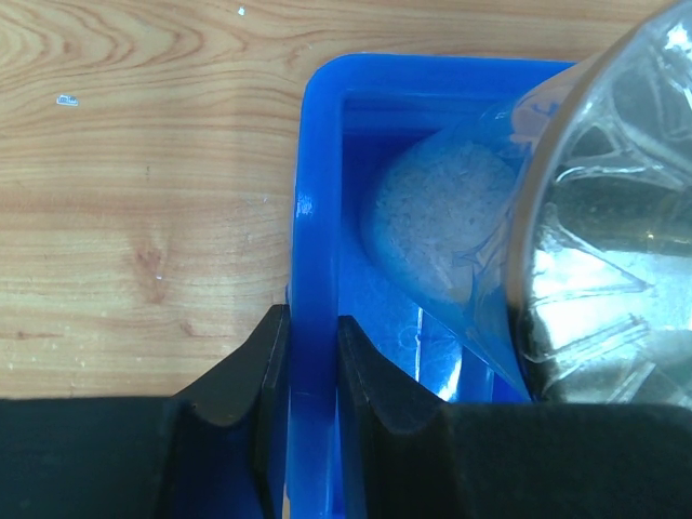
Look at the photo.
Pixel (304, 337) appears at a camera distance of 0.126 meters.
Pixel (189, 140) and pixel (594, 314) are 0.168 meters apart.
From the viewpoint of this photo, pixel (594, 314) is 0.094 meters away.
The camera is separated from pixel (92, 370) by 0.209 meters.
